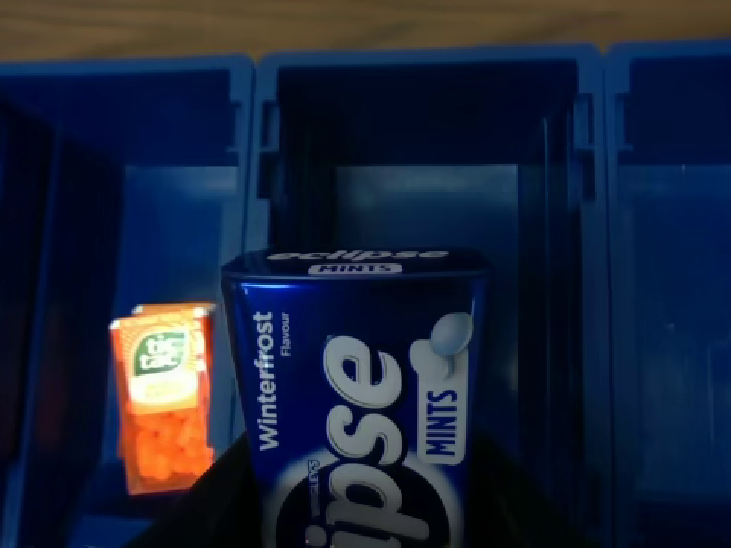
Operator: how far behind the glossy mint box near (357, 398), depth-wise, is the orange box near (168, 404) in centimeters? No need to be exact.
Robot: 11
Operator: What's the range from the camera to the spot at pixel (637, 305) in centimeters? No need to be exact.
Robot: 20
Operator: Give the 3D distance separating the glossy mint box near (357, 398) and the tray near (425, 64). Give it in centimeters. No need to be exact.
Robot: 11
Operator: What's the extra depth of the spot at pixel (669, 308) beyond the tray near (425, 64) in centimeters? No need to be exact.
Robot: 5
